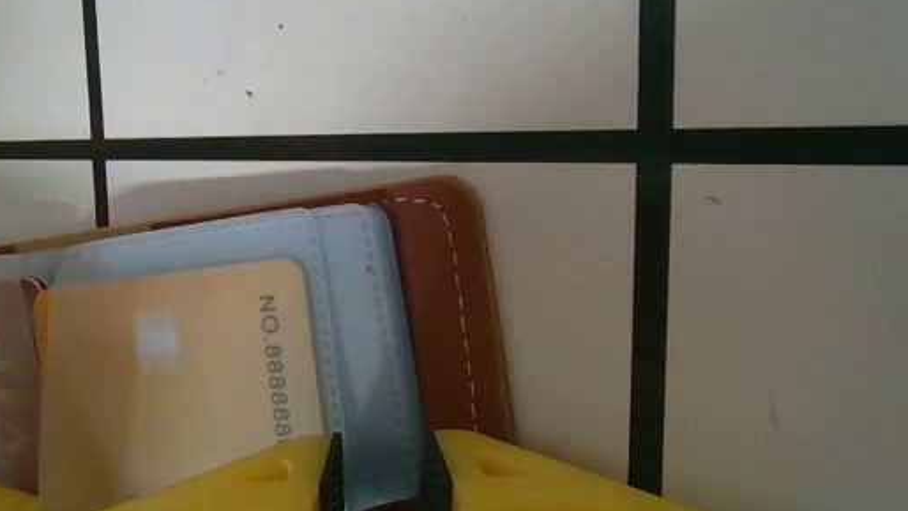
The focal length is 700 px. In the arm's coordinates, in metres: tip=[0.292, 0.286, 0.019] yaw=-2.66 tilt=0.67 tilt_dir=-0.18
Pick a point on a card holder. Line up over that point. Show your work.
Card holder: at (465, 312)
Going straight down, the gripper lands at: (388, 469)
Offset right in the image ~ 0.008 m
Offset up in the image ~ 0.020 m
Image right, in the arm's axes = (cos(yaw), sin(yaw)) = (cos(-2.66), sin(-2.66)) = (-0.886, -0.463)
Image up, in the arm's axes = (-sin(yaw), cos(yaw)) = (0.463, -0.886)
Move = offset right * image right + offset up * image up = 0.008 * (-0.886, -0.463) + 0.020 * (0.463, -0.886) = (0.002, -0.021) m
New position = tip + move = (0.292, 0.286) + (0.002, -0.021) = (0.294, 0.265) m
Length of the move = sqrt(0.002**2 + (-0.021)**2) = 0.021 m
Lined up already (within 0.02 m)? 0.021 >= 0.02, so no
